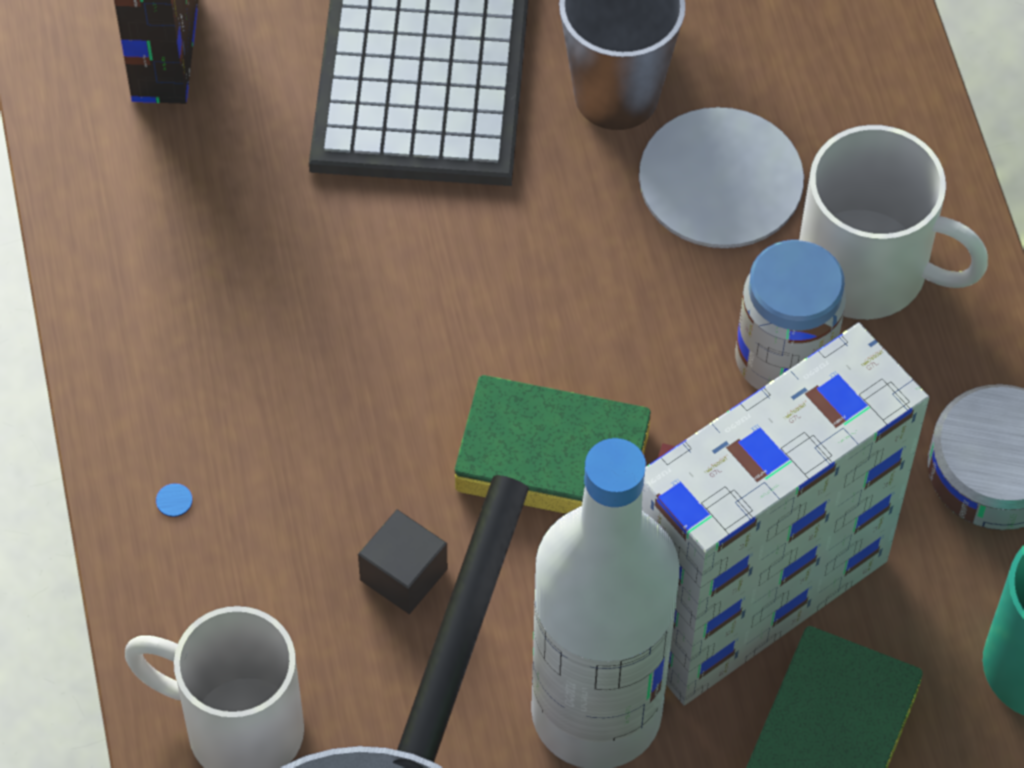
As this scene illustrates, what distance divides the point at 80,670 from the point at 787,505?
127.2 cm

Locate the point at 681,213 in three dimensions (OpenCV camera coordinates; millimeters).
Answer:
(108, -108, 1956)

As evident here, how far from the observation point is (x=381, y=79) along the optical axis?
78.40 inches

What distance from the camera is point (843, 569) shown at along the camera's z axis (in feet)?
5.890

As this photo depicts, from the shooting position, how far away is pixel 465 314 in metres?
1.923

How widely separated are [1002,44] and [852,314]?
4.210ft

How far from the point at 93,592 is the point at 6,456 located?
3.576 ft

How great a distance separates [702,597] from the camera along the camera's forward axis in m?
1.669

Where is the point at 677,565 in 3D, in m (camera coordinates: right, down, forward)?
(0.087, 0.096, 1.628)

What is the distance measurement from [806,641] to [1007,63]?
4.797 feet

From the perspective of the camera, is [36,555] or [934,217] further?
[36,555]

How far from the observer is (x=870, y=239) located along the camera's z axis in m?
1.843

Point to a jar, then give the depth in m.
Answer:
[788, 309], 1.814 m

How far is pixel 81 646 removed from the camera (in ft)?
9.170

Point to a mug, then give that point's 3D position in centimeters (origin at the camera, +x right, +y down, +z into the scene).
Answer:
[883, 200], at (23.4, -11.6, 194.4)

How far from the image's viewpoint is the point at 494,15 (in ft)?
6.619

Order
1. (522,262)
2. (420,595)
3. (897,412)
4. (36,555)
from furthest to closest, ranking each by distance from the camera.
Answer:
(36,555), (522,262), (420,595), (897,412)

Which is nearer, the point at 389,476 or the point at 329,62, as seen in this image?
the point at 389,476

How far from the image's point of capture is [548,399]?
6.111 feet
